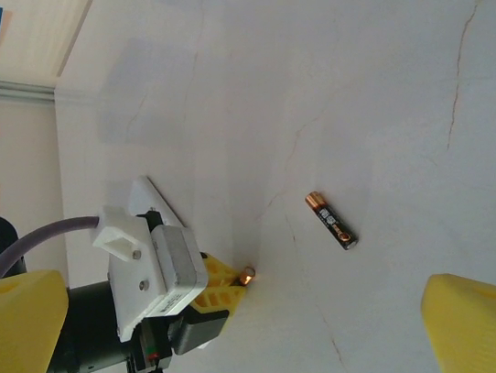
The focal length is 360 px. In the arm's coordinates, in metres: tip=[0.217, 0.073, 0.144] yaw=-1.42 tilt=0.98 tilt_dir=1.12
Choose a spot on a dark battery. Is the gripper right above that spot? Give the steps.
Dark battery: at (327, 214)
Spot straight below the gripper: (452, 231)
Error right in the picture ~ -0.072 m
Error up in the picture ~ 0.002 m
Picture right, in the arm's axes = (cos(yaw), sin(yaw)) = (cos(-1.42), sin(-1.42)) = (0.150, -0.989)
Picture up, in the arm's axes = (-sin(yaw), cos(yaw)) = (0.989, 0.150)
Move = error right * picture right + error up * picture up = -0.072 * (0.150, -0.989) + 0.002 * (0.989, 0.150) = (-0.009, 0.072) m
New position = tip + move = (0.217, 0.073) + (-0.009, 0.072) = (0.208, 0.145) m
Distance to move = sqrt((-0.009)**2 + 0.072**2) = 0.073 m
Lined up (within 0.02 m)? 0.073 >= 0.02, so no
